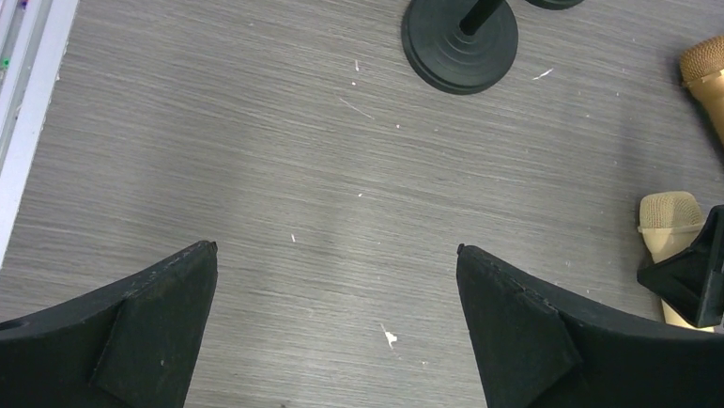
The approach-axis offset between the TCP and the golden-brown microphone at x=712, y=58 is 26.3 centimetres.
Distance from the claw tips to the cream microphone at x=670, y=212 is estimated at 38.3 centimetres.
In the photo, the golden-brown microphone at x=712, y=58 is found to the right of the gripper.
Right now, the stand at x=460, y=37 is 29.6 centimetres from the gripper tips.
